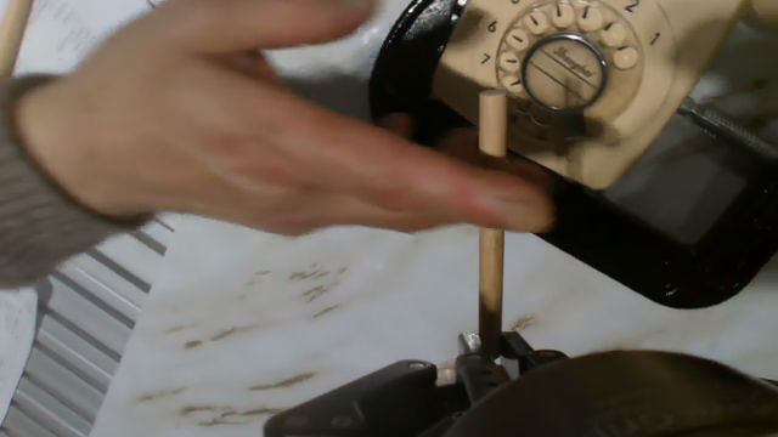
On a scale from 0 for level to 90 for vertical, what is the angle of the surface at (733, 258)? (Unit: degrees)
12
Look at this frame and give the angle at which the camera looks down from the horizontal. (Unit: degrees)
69
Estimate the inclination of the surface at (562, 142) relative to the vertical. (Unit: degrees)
41
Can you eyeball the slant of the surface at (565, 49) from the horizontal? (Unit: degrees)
27
